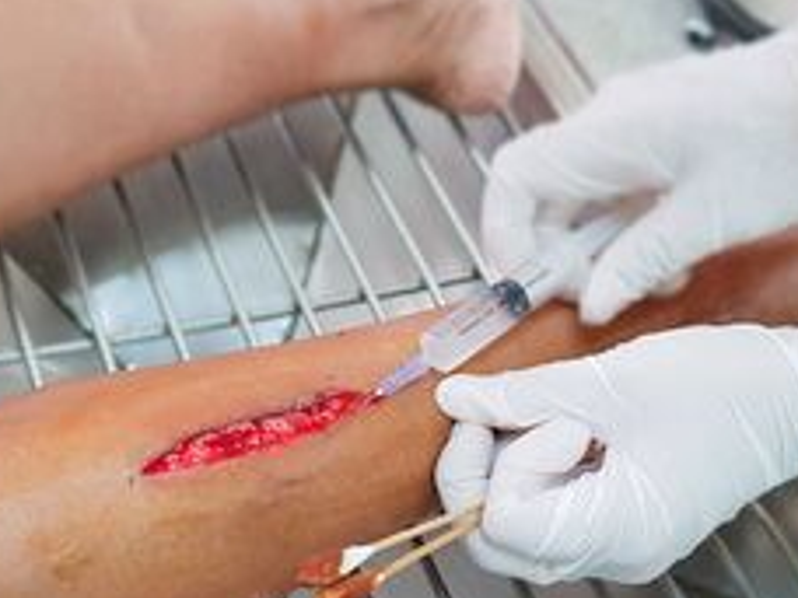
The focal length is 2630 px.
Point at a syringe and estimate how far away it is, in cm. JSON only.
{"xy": [502, 305], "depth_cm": 98.2}
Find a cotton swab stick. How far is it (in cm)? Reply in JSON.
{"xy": [362, 554], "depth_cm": 84.3}
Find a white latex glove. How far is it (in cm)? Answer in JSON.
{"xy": [670, 442], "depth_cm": 90.0}
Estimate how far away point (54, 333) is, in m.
1.07
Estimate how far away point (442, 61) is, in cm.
111.8
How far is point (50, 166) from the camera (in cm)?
102.4
